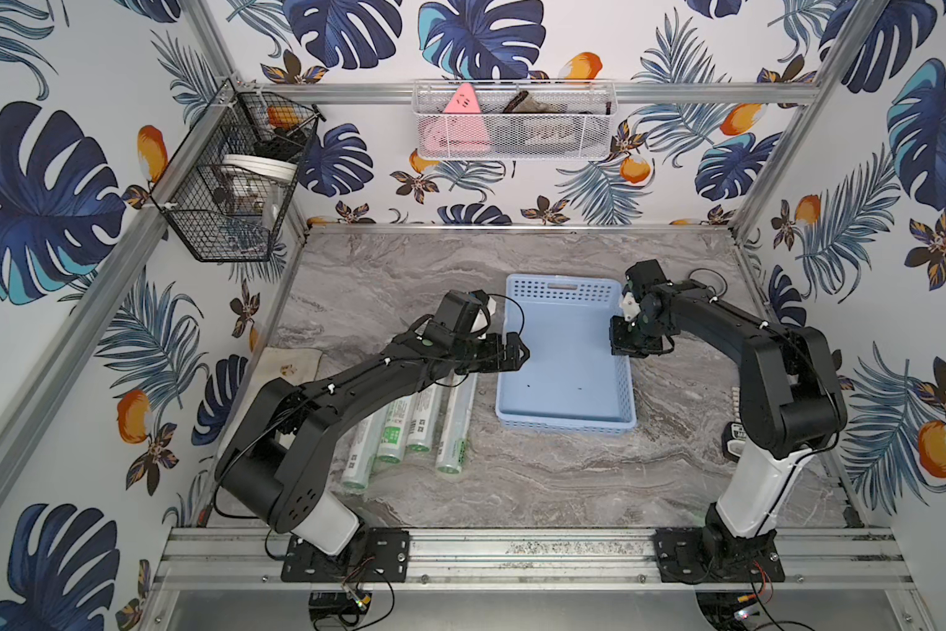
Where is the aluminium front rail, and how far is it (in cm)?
(818, 561), 76.9 cm
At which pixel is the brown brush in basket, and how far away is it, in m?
(521, 103), 0.923 m
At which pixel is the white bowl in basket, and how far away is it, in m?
(274, 167), 0.815 m
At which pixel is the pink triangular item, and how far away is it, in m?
(464, 99), 0.900 m
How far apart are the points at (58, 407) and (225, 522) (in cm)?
37.7
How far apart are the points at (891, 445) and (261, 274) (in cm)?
130.3
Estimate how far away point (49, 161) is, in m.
0.566
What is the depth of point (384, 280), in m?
1.138
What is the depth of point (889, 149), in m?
0.795
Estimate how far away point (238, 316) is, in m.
0.997
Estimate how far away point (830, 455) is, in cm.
91.3
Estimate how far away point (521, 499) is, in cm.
82.0
